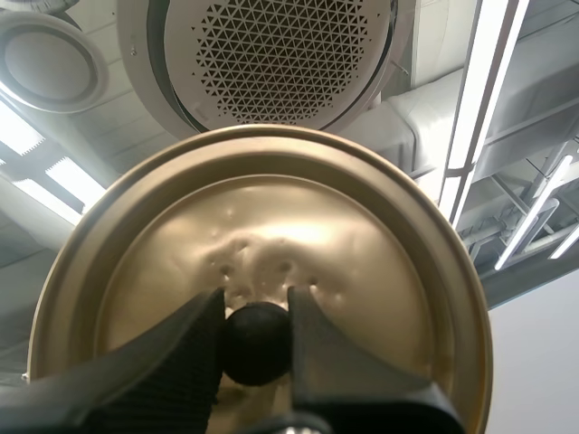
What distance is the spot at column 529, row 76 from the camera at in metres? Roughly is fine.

2.2 m

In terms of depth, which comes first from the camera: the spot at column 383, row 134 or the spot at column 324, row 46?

the spot at column 324, row 46

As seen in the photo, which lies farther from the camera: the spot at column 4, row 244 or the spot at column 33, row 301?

the spot at column 4, row 244

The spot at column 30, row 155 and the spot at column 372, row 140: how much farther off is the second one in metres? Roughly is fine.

0.9 m

